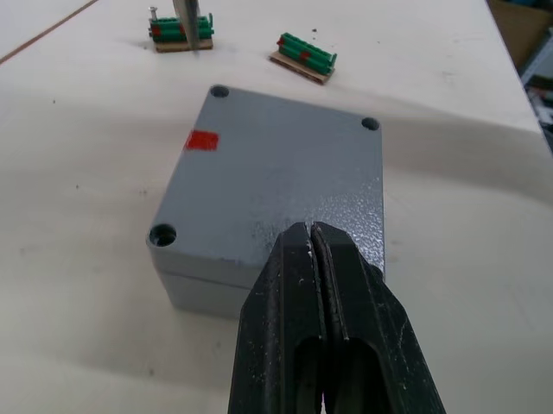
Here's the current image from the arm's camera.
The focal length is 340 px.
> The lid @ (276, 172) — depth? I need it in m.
~0.121 meters
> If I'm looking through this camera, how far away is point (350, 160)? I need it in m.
~0.127 meters
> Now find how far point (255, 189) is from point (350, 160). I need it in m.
~0.038 meters
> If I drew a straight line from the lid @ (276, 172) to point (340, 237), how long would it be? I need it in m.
~0.040 meters
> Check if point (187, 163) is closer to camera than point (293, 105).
yes
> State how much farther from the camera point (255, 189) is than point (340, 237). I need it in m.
~0.024 meters
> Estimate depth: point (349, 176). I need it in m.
~0.122 meters
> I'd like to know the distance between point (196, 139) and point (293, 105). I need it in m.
~0.044 meters
